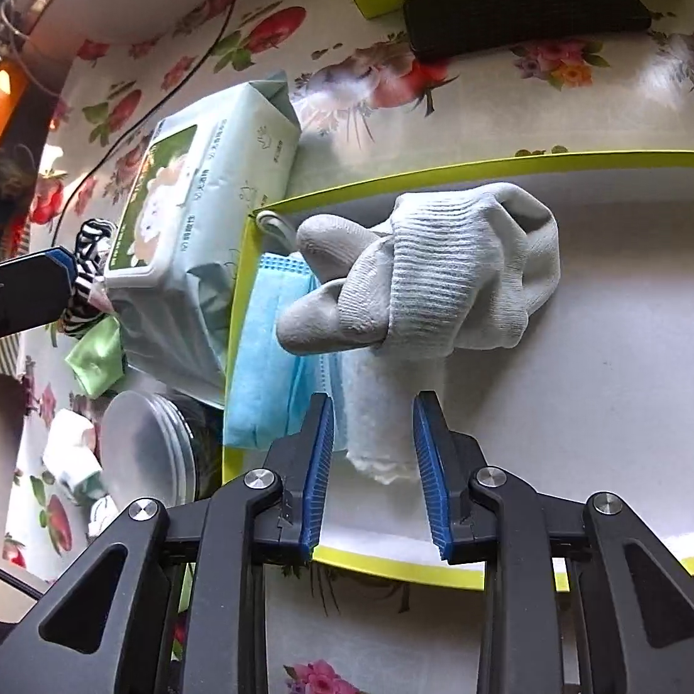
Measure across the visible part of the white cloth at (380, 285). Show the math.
Physical span ≈ 6.9 cm
Edges: (299, 225), (467, 349)
Span in pixels = sqrt((467 - 299)^2 + (349 - 225)^2) = 209 px
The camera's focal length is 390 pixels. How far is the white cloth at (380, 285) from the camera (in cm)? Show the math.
Distance from the camera = focal length * physical span / span in pixels = 390 * 6.9 / 209 = 12.9 cm
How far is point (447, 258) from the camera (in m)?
0.11
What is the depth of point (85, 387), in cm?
25.2
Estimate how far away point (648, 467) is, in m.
0.11
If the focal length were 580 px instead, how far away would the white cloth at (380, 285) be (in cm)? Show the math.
Distance from the camera = focal length * physical span / span in pixels = 580 * 6.9 / 209 = 19.1 cm
